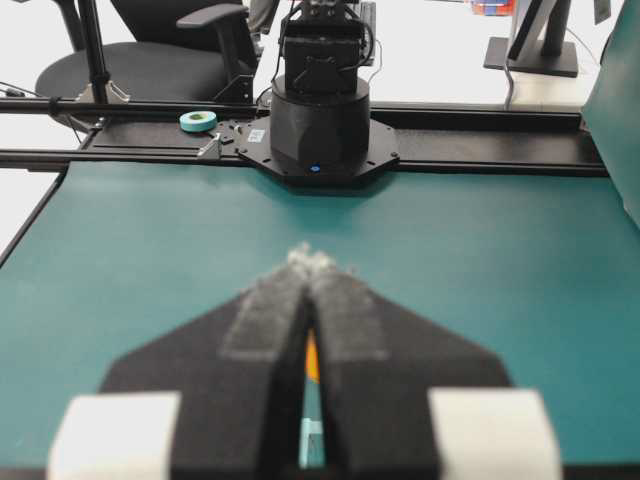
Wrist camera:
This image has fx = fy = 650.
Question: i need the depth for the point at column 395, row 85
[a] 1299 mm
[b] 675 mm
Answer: a

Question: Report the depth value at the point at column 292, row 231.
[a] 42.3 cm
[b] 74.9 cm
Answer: b

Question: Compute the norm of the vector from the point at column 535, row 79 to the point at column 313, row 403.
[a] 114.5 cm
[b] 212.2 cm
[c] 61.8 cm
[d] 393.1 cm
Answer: a

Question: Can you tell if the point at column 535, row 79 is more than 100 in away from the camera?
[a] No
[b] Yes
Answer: a

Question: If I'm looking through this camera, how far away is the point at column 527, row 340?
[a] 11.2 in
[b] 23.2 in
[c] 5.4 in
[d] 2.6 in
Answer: b

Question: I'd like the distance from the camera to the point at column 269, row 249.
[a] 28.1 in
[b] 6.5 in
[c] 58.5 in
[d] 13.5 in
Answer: a

